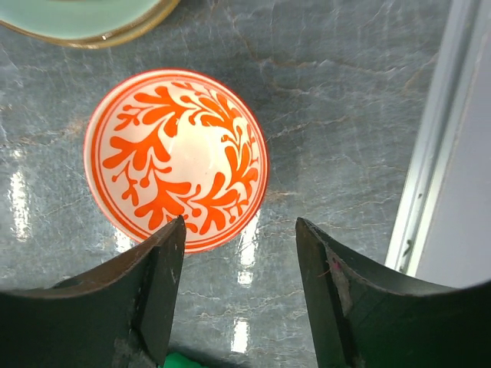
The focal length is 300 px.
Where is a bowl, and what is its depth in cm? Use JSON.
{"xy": [174, 145], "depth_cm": 22.5}
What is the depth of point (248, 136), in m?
0.190
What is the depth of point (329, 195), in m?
0.244
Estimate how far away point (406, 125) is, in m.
0.226
